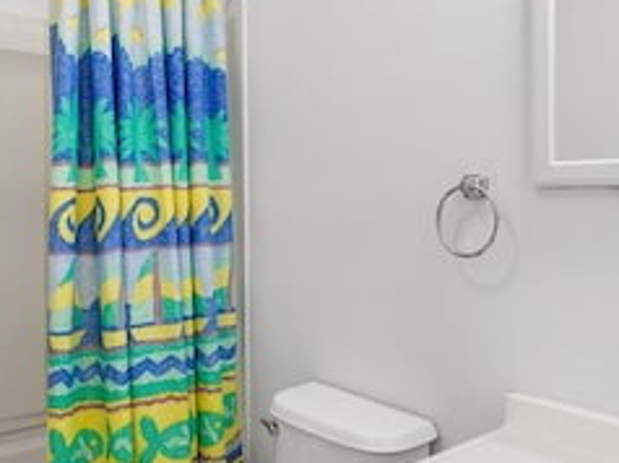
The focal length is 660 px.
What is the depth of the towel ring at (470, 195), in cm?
134.7
